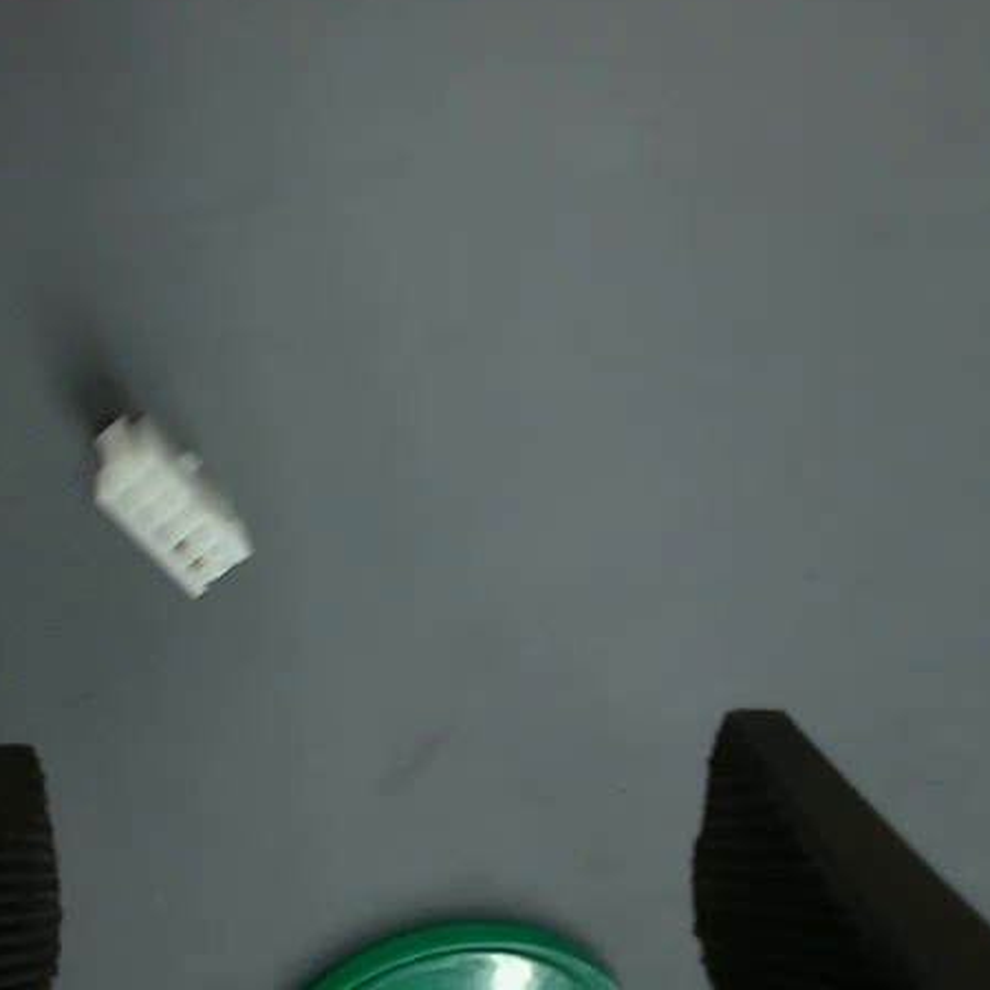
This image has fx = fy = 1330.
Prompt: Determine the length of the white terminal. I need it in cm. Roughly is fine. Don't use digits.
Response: Three centimetres.

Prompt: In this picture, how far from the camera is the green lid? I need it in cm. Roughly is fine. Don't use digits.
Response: Fourteen centimetres.

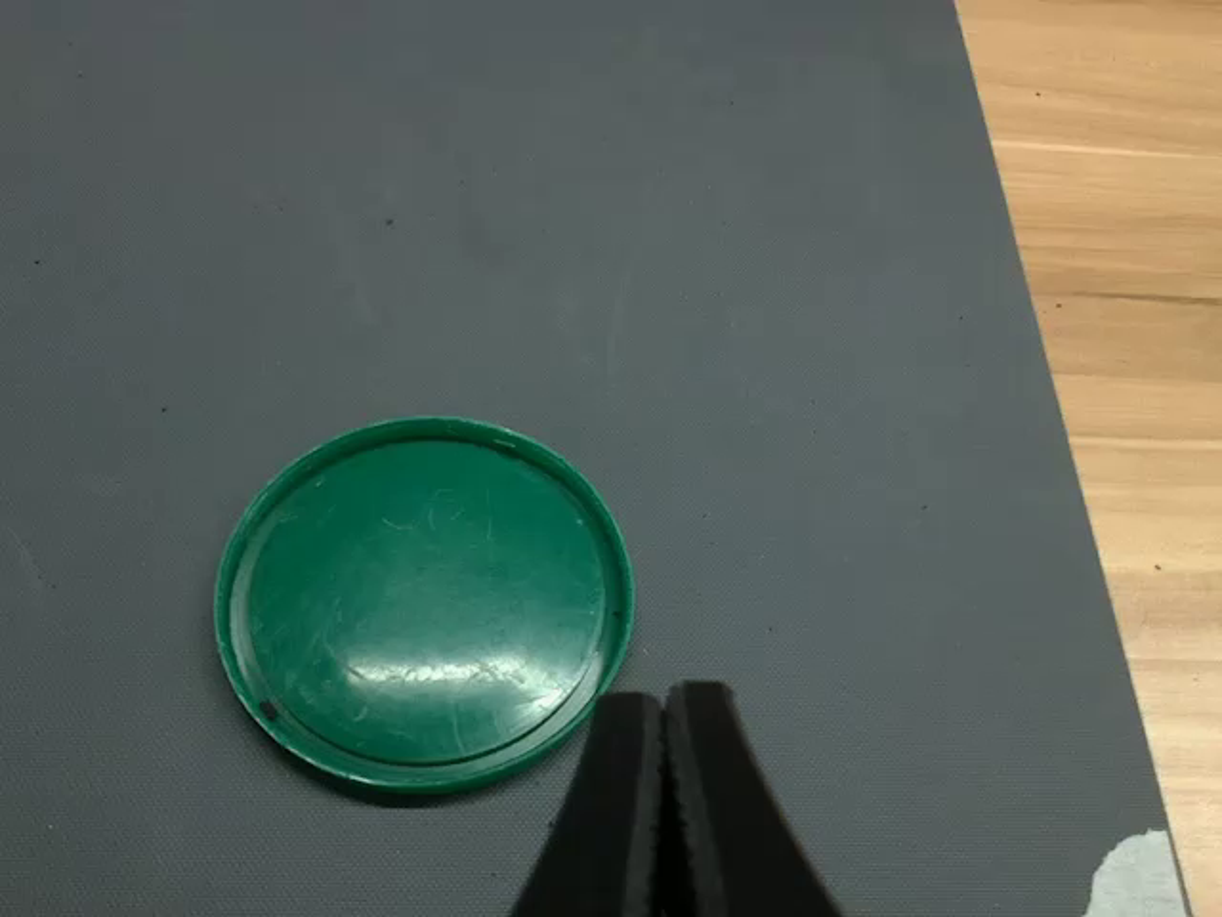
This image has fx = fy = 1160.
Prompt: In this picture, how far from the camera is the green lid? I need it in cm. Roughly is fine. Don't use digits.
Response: Twenty-five centimetres.

